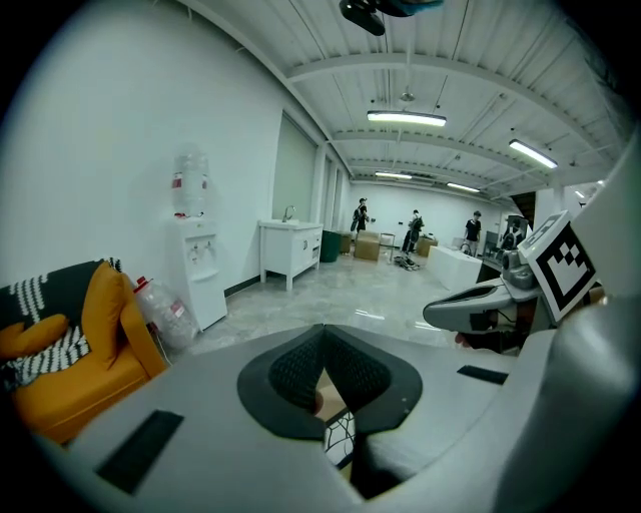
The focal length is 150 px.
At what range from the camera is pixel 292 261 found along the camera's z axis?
5.809 ft

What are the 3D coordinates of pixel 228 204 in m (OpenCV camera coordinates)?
(-0.918, -0.450, 1.322)

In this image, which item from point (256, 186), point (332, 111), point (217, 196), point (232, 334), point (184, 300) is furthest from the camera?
point (332, 111)

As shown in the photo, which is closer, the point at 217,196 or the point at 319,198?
the point at 217,196

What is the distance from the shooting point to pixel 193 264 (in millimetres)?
863

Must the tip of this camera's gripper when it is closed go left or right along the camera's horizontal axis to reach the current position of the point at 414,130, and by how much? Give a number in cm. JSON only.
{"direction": "right", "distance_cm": 184.8}

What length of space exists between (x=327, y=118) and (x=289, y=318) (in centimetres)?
341.3

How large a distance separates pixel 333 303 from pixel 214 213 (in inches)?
59.73

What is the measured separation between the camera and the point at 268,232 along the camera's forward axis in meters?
1.773

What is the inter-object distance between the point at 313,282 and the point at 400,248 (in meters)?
4.333

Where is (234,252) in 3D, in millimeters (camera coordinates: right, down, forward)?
(-941, 29, 1503)

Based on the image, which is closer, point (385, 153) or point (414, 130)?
point (414, 130)

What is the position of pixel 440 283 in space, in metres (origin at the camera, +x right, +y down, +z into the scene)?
(2.284, 0.632, 2.434)

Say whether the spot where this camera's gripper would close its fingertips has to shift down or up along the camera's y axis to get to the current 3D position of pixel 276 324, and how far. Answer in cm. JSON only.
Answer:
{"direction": "down", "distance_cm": 58.8}

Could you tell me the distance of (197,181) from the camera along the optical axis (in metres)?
0.820

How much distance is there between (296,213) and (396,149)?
296.6 cm

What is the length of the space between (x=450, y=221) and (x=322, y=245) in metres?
4.839

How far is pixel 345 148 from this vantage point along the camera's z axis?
3.652 meters

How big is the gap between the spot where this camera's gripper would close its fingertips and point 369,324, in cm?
144.3

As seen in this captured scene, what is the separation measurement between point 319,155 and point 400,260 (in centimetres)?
311.7

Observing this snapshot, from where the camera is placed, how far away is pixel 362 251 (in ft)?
12.273

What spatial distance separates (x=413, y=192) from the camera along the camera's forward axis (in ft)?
15.269

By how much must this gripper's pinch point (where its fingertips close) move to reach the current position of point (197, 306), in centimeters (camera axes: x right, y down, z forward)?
(-91.9, 35.8, 77.8)

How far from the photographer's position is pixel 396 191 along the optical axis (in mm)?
4844

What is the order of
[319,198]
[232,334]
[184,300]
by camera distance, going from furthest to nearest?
[319,198], [232,334], [184,300]

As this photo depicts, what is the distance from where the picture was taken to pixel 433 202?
447.0 cm
